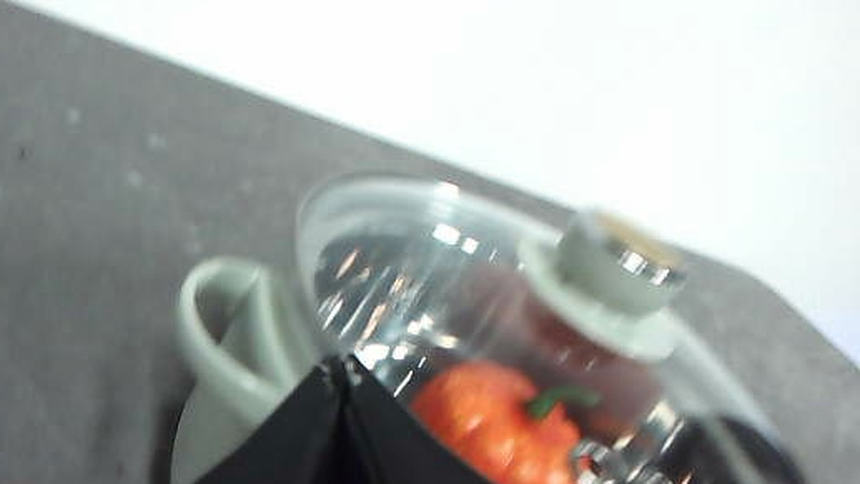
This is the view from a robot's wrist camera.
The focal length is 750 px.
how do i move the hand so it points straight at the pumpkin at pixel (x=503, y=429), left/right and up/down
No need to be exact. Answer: 7 cm right, 12 cm down.
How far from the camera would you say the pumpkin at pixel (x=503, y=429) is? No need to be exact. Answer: About 31 cm.
